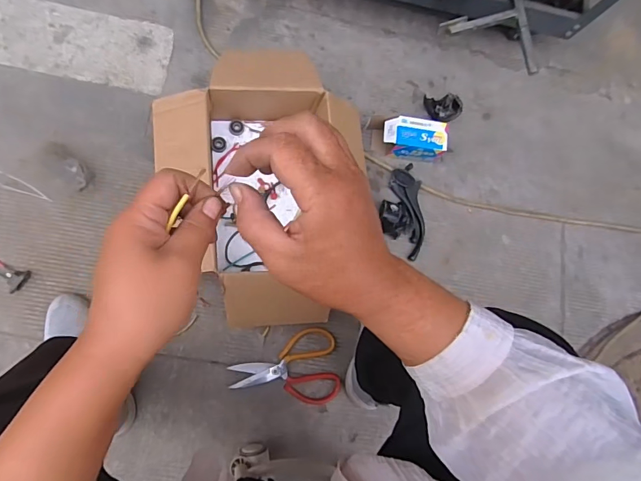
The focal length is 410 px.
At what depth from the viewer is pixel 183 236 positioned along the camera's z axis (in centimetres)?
25.6

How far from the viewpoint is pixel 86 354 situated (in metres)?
0.221

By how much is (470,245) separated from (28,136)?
2.909ft

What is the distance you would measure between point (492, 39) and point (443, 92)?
0.183m

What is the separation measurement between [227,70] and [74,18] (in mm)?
362

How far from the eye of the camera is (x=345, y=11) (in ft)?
2.974

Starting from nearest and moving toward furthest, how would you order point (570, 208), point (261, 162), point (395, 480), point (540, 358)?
point (261, 162), point (540, 358), point (395, 480), point (570, 208)

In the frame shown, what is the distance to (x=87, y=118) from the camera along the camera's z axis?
76.5cm

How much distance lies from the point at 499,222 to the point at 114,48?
2.818ft

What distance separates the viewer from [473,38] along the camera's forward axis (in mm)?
968

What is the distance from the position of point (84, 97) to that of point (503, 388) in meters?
0.847

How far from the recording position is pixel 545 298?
0.882m

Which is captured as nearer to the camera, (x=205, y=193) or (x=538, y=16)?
(x=205, y=193)

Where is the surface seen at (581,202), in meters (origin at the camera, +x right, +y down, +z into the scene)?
(0.551, -0.080, 0.944)

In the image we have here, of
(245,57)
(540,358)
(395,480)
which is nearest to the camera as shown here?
(540,358)

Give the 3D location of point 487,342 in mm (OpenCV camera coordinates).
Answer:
(105, 65, 276)

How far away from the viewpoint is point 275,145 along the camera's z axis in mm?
234

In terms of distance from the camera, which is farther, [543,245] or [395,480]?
[543,245]

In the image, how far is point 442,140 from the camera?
828mm

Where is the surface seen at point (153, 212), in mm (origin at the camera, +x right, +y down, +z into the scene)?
(-104, -17, 248)

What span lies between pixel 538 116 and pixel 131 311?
0.997 metres

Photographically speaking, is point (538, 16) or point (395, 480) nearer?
point (395, 480)

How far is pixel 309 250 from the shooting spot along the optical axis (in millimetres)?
243
